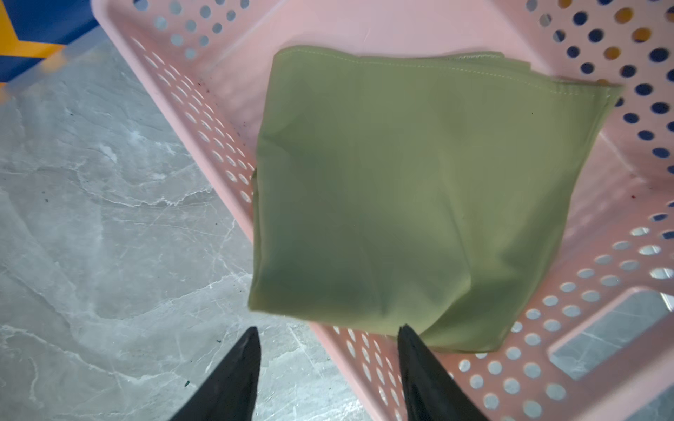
Operator: Along the approach direction, how far is the olive green skirt located at (419, 182) past the fingertips in cm? Round it.
Robot: 11 centimeters.
Operator: Alignment to the olive green skirt located at (419, 182), two components please: lateral and vertical. (in cm) Round it.
Robot: Right: 7 centimeters and up: 2 centimeters.
